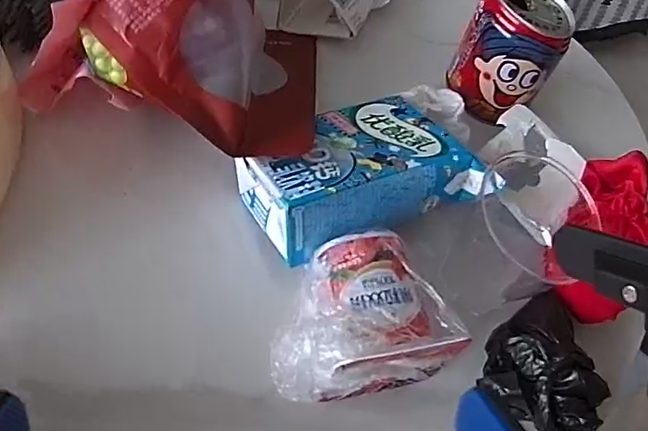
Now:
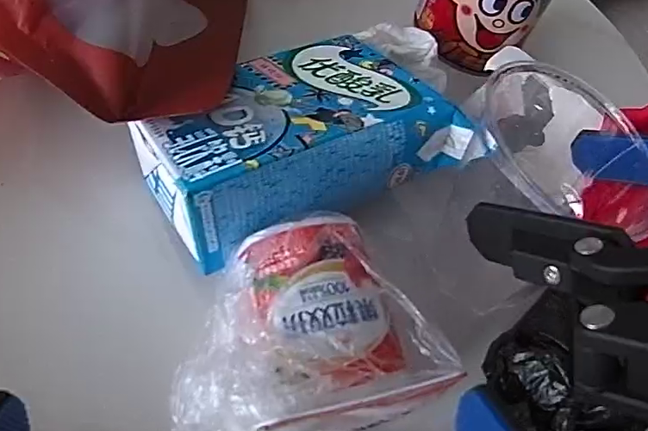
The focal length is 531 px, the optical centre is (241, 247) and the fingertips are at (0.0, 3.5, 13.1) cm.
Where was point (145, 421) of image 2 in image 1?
[239, 374]
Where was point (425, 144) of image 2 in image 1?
[450, 182]
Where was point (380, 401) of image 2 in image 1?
[414, 353]
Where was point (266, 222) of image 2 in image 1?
[338, 232]
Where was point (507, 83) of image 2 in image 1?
[513, 136]
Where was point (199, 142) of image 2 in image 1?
[294, 172]
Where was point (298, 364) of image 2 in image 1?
[363, 327]
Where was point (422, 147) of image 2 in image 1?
[448, 184]
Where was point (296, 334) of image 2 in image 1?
[360, 308]
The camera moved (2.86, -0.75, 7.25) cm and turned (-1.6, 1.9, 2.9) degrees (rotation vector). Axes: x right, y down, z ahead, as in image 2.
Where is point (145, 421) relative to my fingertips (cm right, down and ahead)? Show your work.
Same point in image 1: (239, 374)
Lens distortion: too large to triangulate
Depth ~ 18.3 cm
Right of the camera ~ -3.5 cm
Down from the camera ~ 6.3 cm
From the fingertips = (right, down, depth) - fingertips = (-3.5, 6.3, 18.3) - (0.0, 3.5, 13.1) = (-3.5, 2.8, 5.2) cm
If I closed now, would that point be between the fingertips? no
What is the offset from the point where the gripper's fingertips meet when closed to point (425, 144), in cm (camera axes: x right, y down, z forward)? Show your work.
Same point in image 1: (450, 182)
Lens distortion: large, but it mostly cancels out here
Corrected for the turn = (450, 182) rotated by (1.6, -1.9, -2.9) degrees = (427, 158)
Shift in y = 158 - 144 = 14 px
Pixels from centre = 158 - 247 = -89 px
Depth = (focal length * move down - pixels from centre * move ahead) / shift = (531 * (-0.75) - (-89) * 7.25) / 14 = (-398.25 - (-645.25)) / 14 = 247 / 14 = 17.6 cm
Right of the camera ~ 6.5 cm
Down from the camera ~ -3.6 cm
From the fingertips = (right, down, depth) - fingertips = (6.5, -3.6, 17.6) - (0.0, 3.5, 13.1) = (6.5, -7.1, 4.5) cm
If I closed now, would that point be between the fingertips? no
